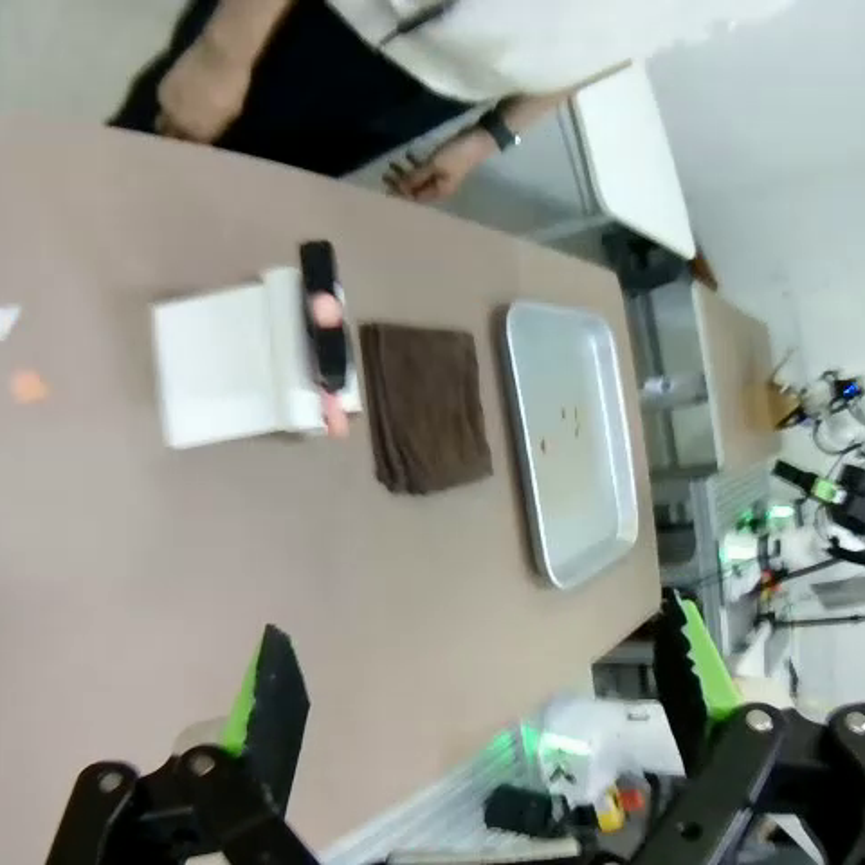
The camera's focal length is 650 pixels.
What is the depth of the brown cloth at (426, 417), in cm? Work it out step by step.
Physical span ~ 16.3 cm
Edge pixels: (414, 328), (437, 491)
Span in pixels = sqrt((437 - 414)**2 + (491 - 328)**2) = 165 px
Depth = focal length * physical span / span in pixels = 650 * 16.3 / 165 = 64.2 cm
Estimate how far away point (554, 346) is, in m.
0.880
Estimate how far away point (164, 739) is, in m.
0.394
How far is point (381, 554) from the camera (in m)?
0.581
